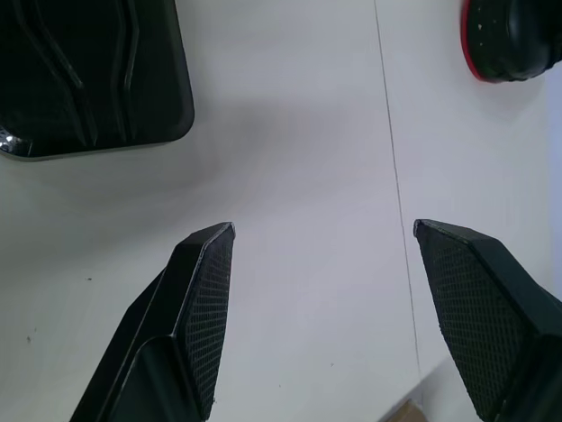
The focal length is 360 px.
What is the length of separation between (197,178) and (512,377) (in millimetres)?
133

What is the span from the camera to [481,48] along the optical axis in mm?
296

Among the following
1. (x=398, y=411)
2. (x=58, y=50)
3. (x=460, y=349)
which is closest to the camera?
(x=460, y=349)

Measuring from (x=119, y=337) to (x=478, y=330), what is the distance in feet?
0.221

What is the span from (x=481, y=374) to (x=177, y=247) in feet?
0.220

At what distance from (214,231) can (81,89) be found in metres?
0.072

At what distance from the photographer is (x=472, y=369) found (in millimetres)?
74

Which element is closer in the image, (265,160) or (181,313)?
(181,313)

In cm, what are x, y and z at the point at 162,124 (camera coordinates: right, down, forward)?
(-4.6, -3.3, 13.6)

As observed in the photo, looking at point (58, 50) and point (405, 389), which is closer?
point (58, 50)

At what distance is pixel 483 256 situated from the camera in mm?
70

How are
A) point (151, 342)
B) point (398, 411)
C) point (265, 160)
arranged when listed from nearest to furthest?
point (151, 342)
point (265, 160)
point (398, 411)

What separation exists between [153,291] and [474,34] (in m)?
0.337

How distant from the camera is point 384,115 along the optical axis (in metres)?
0.255

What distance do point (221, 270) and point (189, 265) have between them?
15 millimetres

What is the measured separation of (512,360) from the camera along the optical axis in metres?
0.062

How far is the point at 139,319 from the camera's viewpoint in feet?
0.201

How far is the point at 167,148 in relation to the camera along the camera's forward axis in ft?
0.488

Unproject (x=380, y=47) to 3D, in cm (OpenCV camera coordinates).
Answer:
(6.9, -11.4, 24.8)

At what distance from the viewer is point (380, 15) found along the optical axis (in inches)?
9.65

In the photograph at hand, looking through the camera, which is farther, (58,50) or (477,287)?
(58,50)

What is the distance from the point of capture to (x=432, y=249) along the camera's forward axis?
92 millimetres

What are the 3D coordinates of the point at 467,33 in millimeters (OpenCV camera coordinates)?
(158, -150, 300)
